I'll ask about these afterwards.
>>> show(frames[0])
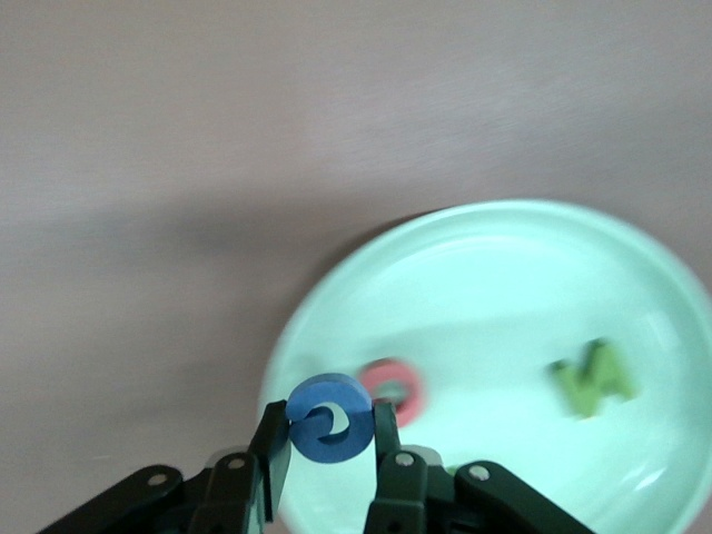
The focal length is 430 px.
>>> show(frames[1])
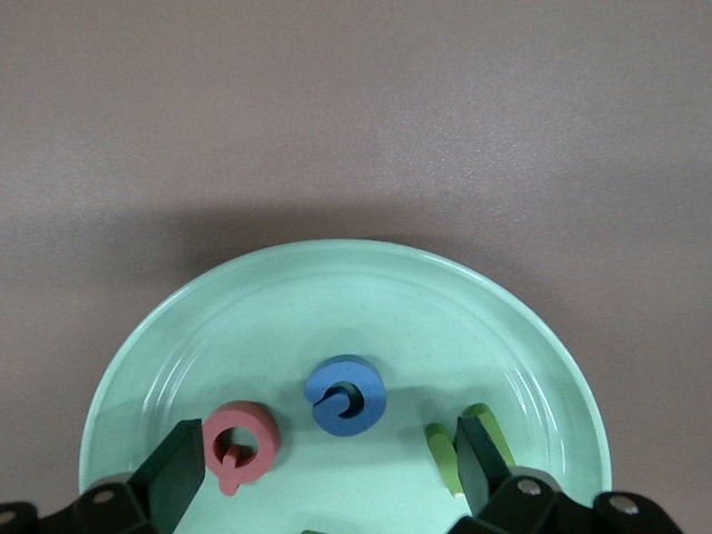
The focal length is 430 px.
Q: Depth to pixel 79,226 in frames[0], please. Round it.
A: ~19 cm
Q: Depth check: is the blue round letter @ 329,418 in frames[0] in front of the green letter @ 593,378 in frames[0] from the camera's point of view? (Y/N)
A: Y
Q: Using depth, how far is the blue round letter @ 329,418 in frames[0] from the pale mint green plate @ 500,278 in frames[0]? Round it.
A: ~10 cm
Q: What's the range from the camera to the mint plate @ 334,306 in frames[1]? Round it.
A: ~17 cm
